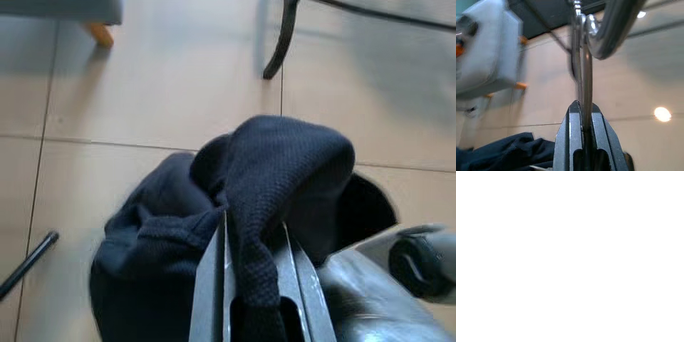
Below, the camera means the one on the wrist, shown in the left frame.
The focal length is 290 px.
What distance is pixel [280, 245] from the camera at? 75 mm
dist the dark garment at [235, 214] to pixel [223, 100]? 720 mm
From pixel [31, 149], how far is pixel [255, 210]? 764 mm
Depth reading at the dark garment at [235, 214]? 76 mm
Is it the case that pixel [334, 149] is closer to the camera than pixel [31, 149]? yep
